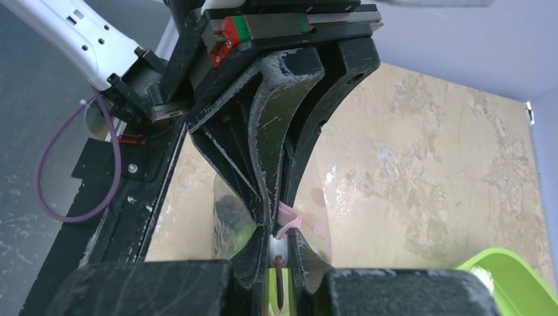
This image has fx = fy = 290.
Point (374, 186) lies at roughly 51cm from the camera.
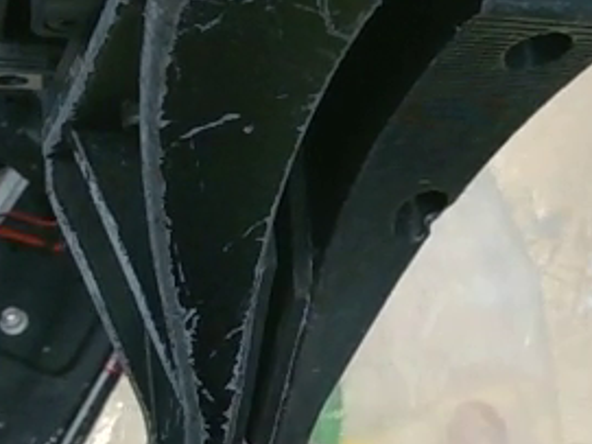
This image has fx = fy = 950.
Point (282, 127) lies at roughly 11cm from the camera.
